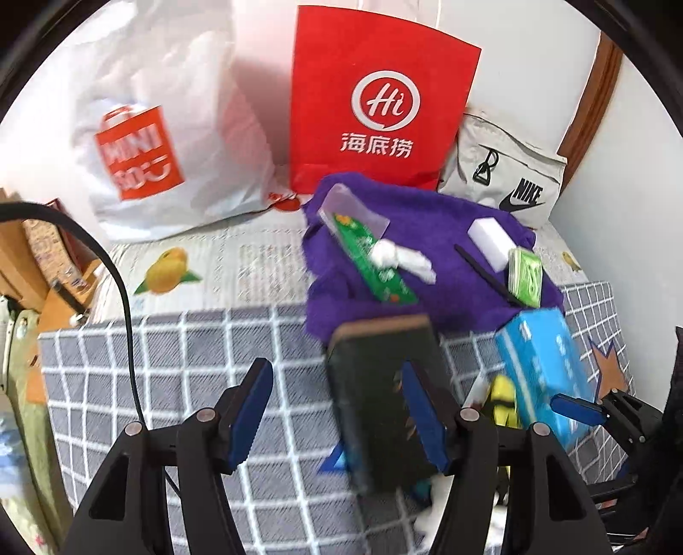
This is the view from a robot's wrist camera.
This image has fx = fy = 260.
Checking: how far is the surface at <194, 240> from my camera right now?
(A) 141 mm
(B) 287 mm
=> (B) 287 mm
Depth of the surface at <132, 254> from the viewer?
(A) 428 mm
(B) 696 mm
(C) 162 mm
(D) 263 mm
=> (D) 263 mm
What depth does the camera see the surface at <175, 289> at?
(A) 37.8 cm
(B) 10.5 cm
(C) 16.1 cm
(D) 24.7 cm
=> (D) 24.7 cm
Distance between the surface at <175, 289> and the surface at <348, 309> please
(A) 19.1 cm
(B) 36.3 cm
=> (A) 19.1 cm
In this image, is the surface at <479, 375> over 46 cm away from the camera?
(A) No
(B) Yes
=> (A) No
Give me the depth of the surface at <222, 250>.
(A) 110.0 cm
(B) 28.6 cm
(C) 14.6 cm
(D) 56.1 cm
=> (B) 28.6 cm
